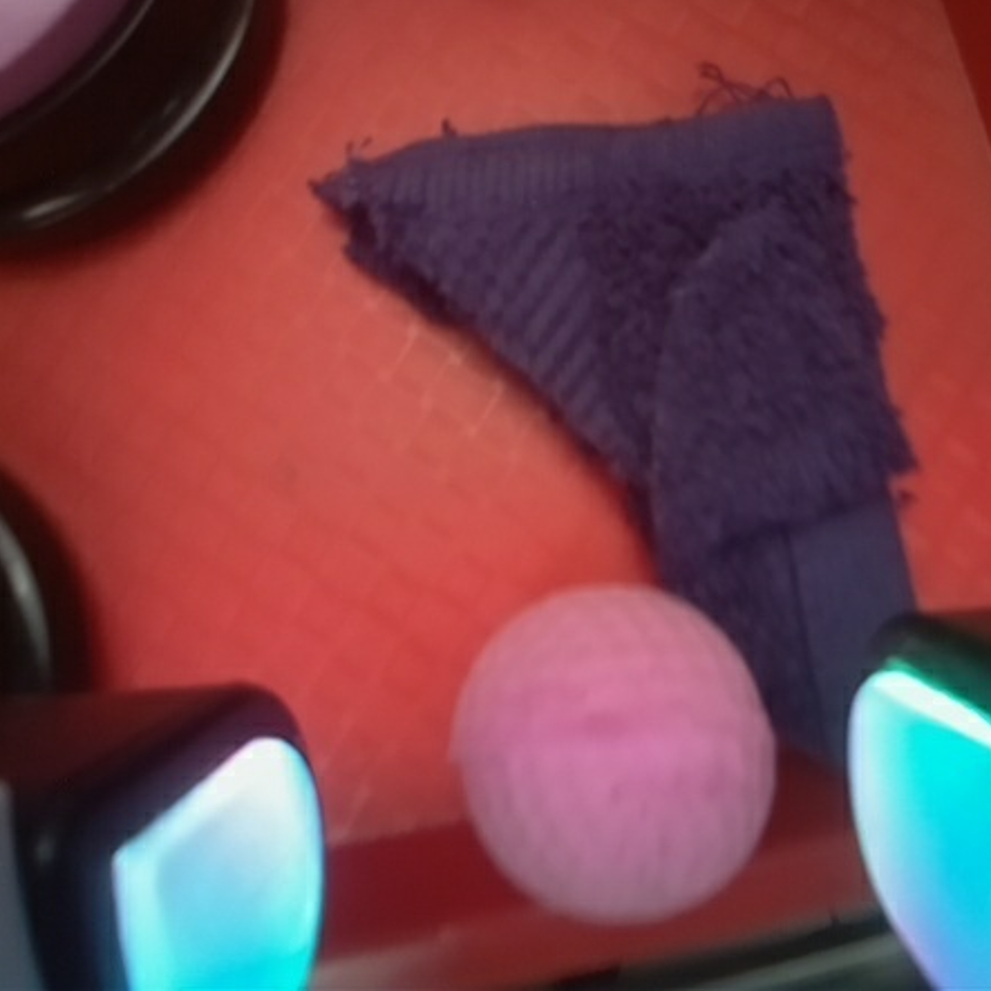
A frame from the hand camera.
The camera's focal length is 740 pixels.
> How long would a straight line from the pink ball at (618, 752) to the dark blue cloth at (696, 365) be? Tell me briefly.
Looks like 5.2 cm.
> Is the pink ball at (618, 752)'s width under 7.8 cm? Answer yes or no.
yes
> What distance is the dark blue cloth at (696, 365) from the camera at? Answer in a sentence.
I'd say 10.3 cm.
